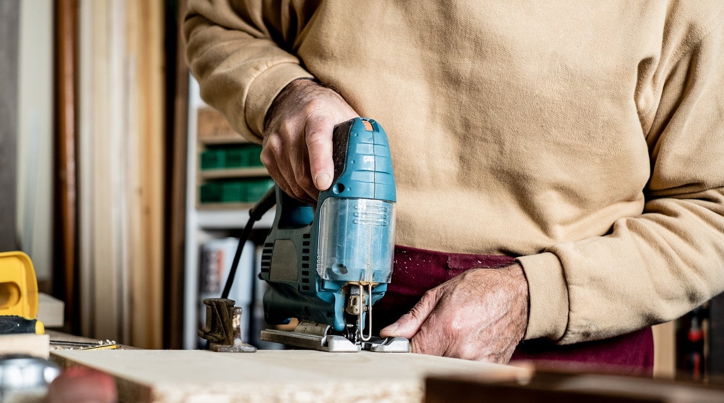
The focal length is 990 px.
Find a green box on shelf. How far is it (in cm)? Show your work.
Location: (235, 190)
Opposite edges: (200, 194), (273, 185)
Apparent span = √((273 - 200)² + (194 - 185)²) = 74 px
Real span ≈ 13.3 cm
Distance = focal length × real span / apparent span = 990 × 13.3 / 74 = 177.9 cm
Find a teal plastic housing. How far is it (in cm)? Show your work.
Location: (339, 232)
Opposite edges: (286, 322), (383, 129)
Apparent span = √((383 - 286)² + (322 - 129)²) = 216 px
Real span ≈ 18.8 cm
Distance = focal length × real span / apparent span = 990 × 18.8 / 216 = 86.2 cm
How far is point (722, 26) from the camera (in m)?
0.95
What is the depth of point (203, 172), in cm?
186.0
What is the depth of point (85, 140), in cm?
184.1
